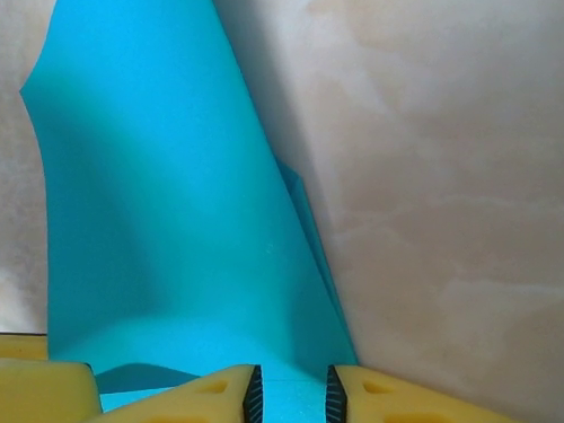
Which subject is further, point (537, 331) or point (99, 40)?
point (99, 40)

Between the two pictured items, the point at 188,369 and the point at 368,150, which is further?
the point at 188,369

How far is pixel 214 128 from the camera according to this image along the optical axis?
0.098 meters

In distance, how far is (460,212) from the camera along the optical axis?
71 millimetres

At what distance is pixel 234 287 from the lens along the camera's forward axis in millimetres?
105

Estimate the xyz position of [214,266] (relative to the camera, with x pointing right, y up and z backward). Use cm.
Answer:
(-1.6, -1.3, -10.7)

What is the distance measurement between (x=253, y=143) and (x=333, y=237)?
0.026m

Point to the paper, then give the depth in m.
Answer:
(148, 191), 0.117 m

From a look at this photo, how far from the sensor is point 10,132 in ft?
0.560

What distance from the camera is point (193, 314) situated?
115 millimetres

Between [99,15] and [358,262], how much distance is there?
3.50 inches

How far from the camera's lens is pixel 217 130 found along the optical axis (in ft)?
0.322

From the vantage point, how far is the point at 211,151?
0.329ft

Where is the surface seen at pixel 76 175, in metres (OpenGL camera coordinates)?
(-0.064, 0.011, -0.139)

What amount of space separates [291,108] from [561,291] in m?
0.056

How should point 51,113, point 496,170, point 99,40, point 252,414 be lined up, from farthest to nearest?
point 51,113 → point 99,40 → point 252,414 → point 496,170

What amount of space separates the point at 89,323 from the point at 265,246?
79 millimetres

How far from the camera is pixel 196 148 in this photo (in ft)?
0.338
